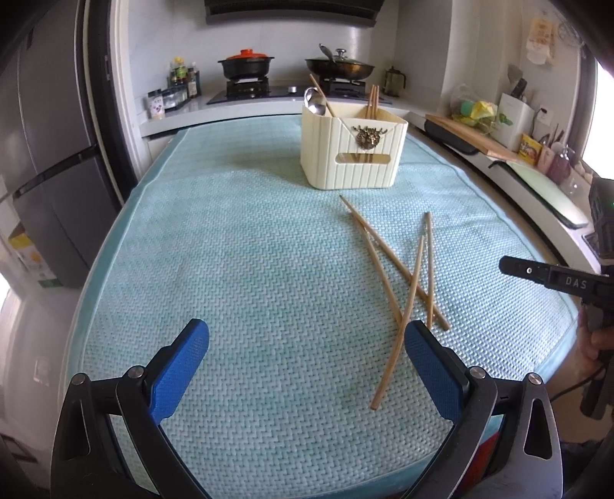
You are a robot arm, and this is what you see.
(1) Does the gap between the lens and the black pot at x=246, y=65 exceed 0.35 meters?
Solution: Yes.
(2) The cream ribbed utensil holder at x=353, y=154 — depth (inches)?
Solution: 13.7 inches.
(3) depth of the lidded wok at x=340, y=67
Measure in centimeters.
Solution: 76.4 centimeters.
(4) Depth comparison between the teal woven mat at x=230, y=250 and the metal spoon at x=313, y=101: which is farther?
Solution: The metal spoon.
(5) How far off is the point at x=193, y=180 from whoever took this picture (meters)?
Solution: 0.407 meters.
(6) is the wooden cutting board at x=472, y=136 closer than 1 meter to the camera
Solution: Yes.
